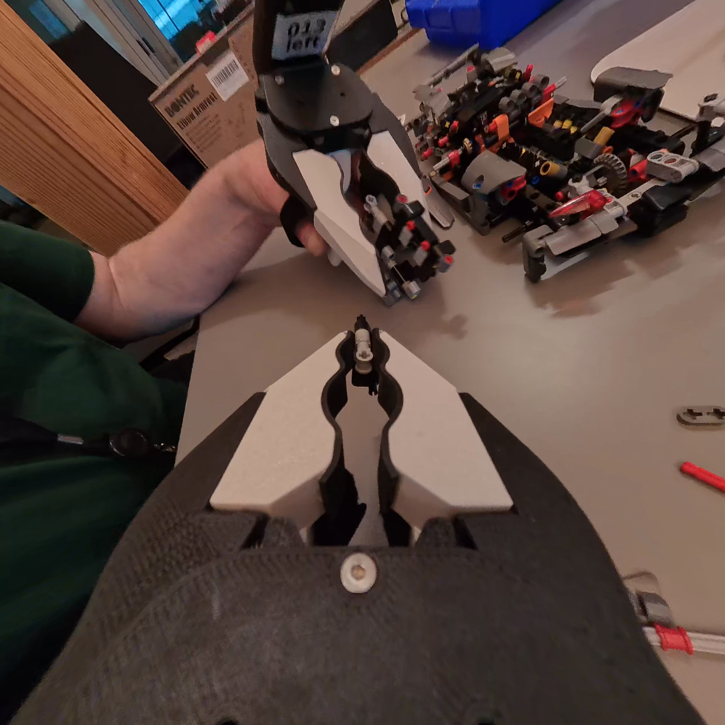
Operator: Distance of the spot at pixel [199, 335] from camera < 0.7 m? Write 1 for yes and 0 for no.
Robot: 1
Operator: How far is the spot at pixel [42, 505] away from the spot at pixel [199, 335]? A rough figure will do.
Robot: 0.20 m
Operator: The spot at pixel [88, 76] or the spot at pixel [393, 537], which one's closer?
Robot: The spot at pixel [393, 537]
Operator: Which has more distance from the camera: the spot at pixel [657, 248] or the spot at pixel [42, 505]?
Robot: The spot at pixel [42, 505]
Operator: Judging from the image, how far is the spot at pixel [375, 491] from the spot at pixel [393, 537]? A rough figure will do.
Robot: 0.03 m
